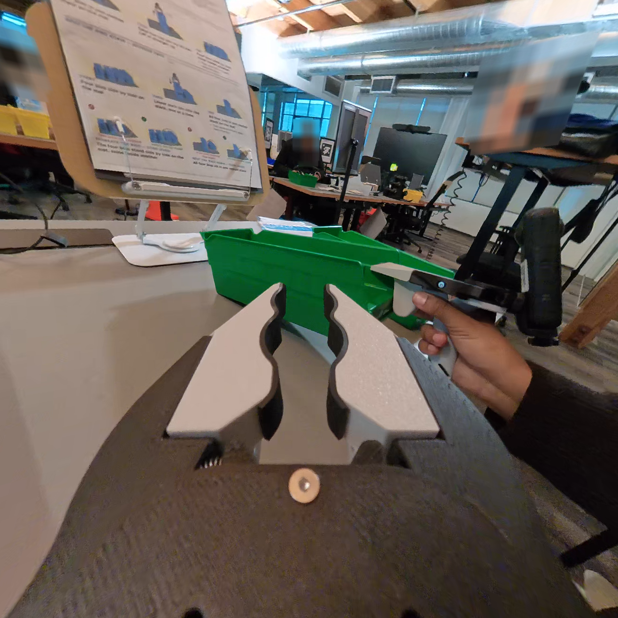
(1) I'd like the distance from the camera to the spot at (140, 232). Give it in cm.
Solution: Maybe 52.4 centimeters.
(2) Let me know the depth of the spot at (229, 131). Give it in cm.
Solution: It's about 49.4 centimeters away.
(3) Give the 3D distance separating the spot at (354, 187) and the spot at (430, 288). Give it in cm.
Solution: About 339.5 centimeters, straight-line.
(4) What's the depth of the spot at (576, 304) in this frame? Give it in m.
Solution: 3.450 meters.
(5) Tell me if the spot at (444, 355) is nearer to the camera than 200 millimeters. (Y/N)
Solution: N
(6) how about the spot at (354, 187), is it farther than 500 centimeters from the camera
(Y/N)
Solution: N
